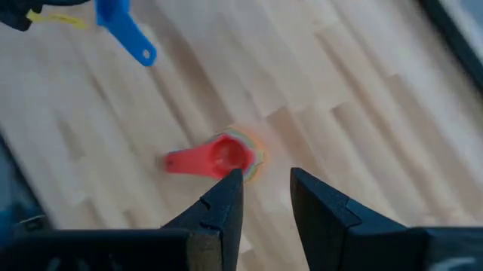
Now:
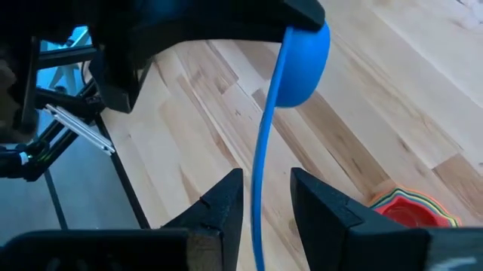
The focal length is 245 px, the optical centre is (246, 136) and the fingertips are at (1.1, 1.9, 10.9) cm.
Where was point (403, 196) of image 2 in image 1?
[229, 133]
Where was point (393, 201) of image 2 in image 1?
[220, 138]
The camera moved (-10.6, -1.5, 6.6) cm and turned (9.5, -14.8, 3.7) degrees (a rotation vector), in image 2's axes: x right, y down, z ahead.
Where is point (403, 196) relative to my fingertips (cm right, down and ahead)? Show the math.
Same point in image 1: (229, 133)
Lens distortion: small
Without the rotation = (229, 133) rotated by (-9.5, 14.8, -3.7) degrees = (294, 173)
Parallax in x = 294 - 403 = -109 px
Pixels from centre = 294 - 246 = 48 px
Depth = (focal length · move right - pixels from centre · move ahead) / parallax = (245 · (-10.6) - 48 · 6.6) / (-109) = (-2597 - 316.8) / (-109) = -2913.8 / (-109) = 26.7 cm
Right of the camera ≈ 17.3 cm
Down from the camera ≈ 6.6 cm
Offset = (right, down, depth) - fingertips = (17.3, 6.6, 26.7) - (1.1, 1.9, 10.9) = (16.2, 4.7, 15.8) cm
Would closing now pinch that exact spot? no
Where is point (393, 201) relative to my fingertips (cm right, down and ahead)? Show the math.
Same point in image 1: (220, 138)
Lens distortion: small
Without the rotation = (220, 138) rotated by (-9.5, 14.8, -3.7) degrees = (285, 179)
Parallax in x = 285 - 393 = -108 px
Pixels from centre = 285 - 246 = 39 px
Depth = (focal length · move right - pixels from centre · move ahead) / parallax = (245 · (-10.6) - 39 · 6.6) / (-108) = (-2597 - 257.4) / (-108) = -2854.4 / (-108) = 26.4 cm
Right of the camera ≈ 16.0 cm
Down from the camera ≈ 7.1 cm
Offset = (right, down, depth) - fingertips = (16.0, 7.1, 26.4) - (1.1, 1.9, 10.9) = (14.9, 5.2, 15.5) cm
Would closing now pinch that exact spot? no
